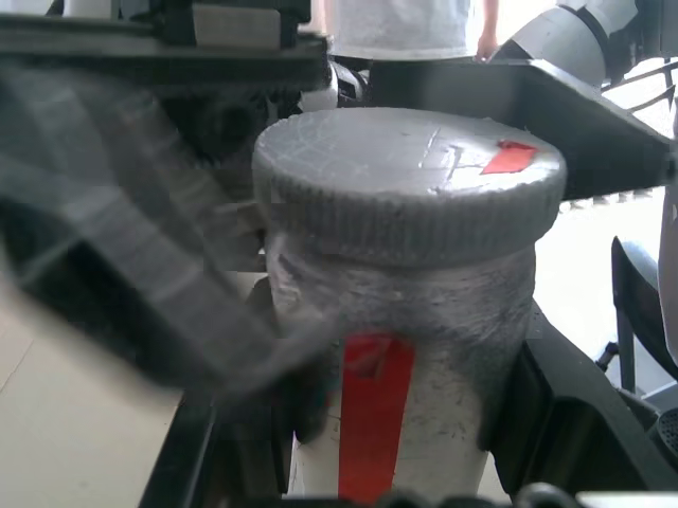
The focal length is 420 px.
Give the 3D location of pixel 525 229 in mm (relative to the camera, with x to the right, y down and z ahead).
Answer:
(24, -3, 54)

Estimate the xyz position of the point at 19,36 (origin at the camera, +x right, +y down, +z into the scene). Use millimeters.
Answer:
(-43, -29, 55)

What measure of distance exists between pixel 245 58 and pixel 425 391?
62 mm

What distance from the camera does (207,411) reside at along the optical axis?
0.061 meters

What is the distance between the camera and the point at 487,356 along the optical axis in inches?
2.41

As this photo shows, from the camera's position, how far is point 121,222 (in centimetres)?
5.1

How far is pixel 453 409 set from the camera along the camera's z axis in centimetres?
6.4

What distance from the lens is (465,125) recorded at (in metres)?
0.069

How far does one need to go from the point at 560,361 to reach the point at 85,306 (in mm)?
67

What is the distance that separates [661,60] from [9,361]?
547mm

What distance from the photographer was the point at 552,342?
0.219 feet

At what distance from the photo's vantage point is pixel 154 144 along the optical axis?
63mm

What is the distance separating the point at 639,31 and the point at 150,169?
11.45 inches

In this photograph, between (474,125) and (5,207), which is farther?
(474,125)

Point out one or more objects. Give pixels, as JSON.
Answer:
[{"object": "lid", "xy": [409, 185]}]

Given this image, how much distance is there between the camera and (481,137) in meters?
0.065

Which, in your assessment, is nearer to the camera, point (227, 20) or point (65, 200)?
point (65, 200)
